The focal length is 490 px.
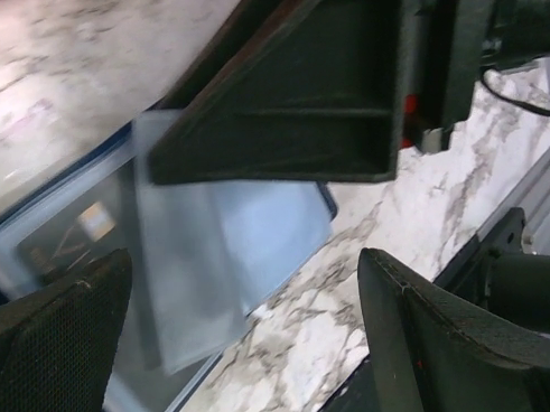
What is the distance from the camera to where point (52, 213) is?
158 mm

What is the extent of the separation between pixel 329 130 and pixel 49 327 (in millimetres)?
101

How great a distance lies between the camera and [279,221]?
0.228 meters

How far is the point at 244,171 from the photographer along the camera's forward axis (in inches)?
6.28

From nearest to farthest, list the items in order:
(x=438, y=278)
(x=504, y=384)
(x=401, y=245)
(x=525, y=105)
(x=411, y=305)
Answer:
(x=504, y=384)
(x=411, y=305)
(x=401, y=245)
(x=438, y=278)
(x=525, y=105)

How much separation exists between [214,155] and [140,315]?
6.8 centimetres

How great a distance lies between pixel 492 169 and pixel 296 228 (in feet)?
0.922

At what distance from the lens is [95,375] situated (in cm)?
11.7

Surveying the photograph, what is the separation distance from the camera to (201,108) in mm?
146

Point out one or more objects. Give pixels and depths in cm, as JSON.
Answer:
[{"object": "dark credit card", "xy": [82, 228], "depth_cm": 16.4}]

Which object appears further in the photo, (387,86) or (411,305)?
(387,86)

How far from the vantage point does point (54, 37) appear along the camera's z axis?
0.539 ft

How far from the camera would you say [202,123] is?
150 millimetres

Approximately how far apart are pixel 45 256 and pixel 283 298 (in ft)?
0.414

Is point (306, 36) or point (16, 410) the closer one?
point (16, 410)

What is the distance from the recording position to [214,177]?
0.524ft

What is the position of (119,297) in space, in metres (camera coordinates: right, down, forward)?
(-0.043, 0.025, 0.135)

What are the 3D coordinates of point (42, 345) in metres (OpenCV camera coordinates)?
(-0.043, 0.026, 0.088)
